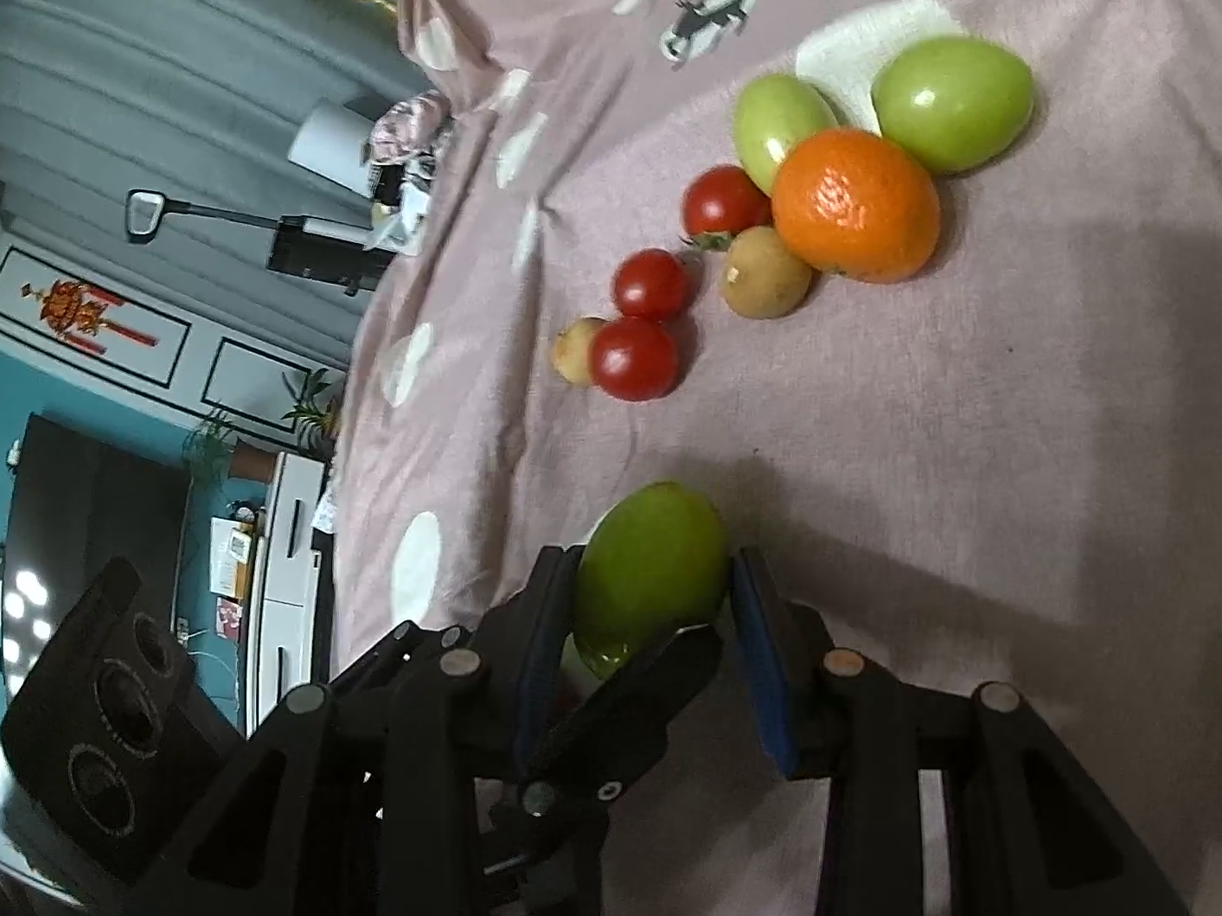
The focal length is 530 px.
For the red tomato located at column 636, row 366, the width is 1.1 inches.
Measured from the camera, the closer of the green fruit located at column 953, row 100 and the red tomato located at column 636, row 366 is the green fruit.
